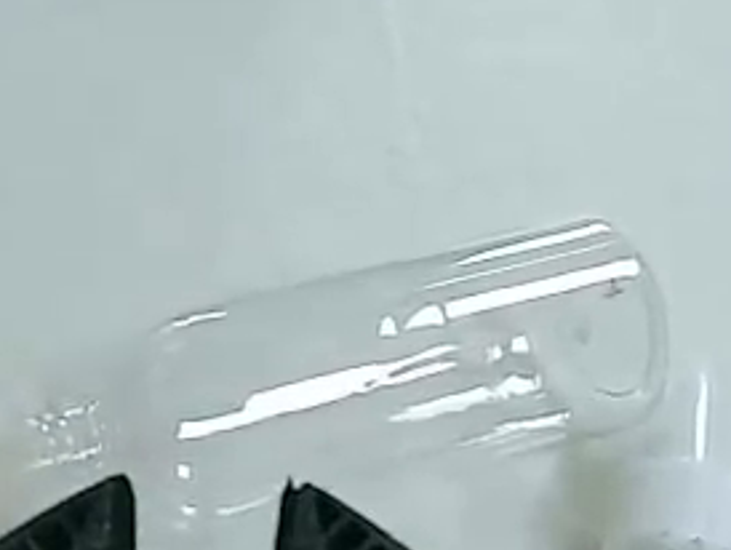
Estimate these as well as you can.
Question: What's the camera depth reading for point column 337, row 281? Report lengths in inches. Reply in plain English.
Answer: Seen from the camera, point column 337, row 281 lies at a depth of 10.1 inches.

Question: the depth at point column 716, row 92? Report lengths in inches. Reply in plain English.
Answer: Point column 716, row 92 is at a depth of 12.5 inches.

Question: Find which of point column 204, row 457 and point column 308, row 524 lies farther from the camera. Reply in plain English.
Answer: For point column 204, row 457 versus point column 308, row 524, the deeper object is point column 204, row 457.

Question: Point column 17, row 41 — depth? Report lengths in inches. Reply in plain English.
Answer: Point column 17, row 41 appears at a camera distance of 11.6 inches.

